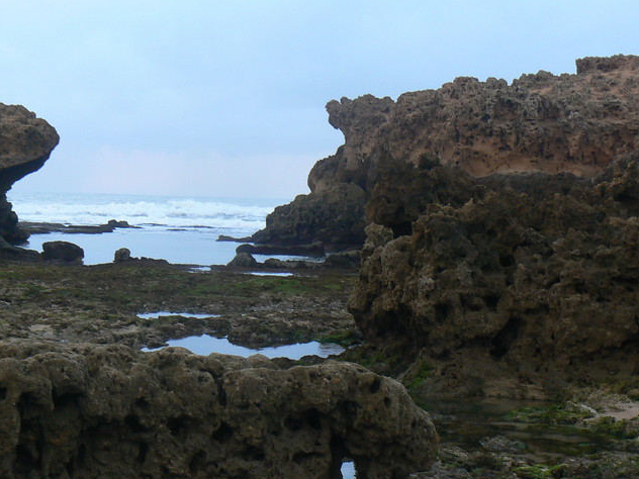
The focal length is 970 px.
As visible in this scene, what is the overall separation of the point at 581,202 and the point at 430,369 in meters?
4.27

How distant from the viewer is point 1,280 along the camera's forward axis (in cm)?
2634

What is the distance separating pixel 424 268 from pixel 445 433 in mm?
4170

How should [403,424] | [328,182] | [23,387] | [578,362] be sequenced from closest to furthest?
[23,387]
[403,424]
[578,362]
[328,182]

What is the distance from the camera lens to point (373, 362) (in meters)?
17.3

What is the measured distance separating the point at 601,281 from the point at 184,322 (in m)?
9.92

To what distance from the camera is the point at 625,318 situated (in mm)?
14759

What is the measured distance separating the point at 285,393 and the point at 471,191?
51.2ft

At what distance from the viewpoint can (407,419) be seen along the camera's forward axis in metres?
7.78

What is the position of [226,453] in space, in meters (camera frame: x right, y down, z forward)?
(-0.72, 1.67, 7.45)

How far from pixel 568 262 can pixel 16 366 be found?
412 inches

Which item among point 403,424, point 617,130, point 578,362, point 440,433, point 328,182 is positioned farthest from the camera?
point 328,182

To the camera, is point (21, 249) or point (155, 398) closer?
point (155, 398)

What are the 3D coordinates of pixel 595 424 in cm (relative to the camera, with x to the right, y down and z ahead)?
(362, 244, 1288)

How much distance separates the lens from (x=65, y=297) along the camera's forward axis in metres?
24.3

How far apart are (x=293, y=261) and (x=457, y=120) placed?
946cm

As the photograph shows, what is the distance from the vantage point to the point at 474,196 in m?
20.7

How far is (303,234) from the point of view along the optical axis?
182 feet

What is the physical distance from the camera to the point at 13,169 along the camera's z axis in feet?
148

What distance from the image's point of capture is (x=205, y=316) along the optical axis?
76.8 ft

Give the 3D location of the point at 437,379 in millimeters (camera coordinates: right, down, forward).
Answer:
(1826, 2179, 15094)

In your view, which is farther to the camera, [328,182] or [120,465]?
[328,182]

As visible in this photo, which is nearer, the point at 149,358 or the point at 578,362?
the point at 149,358
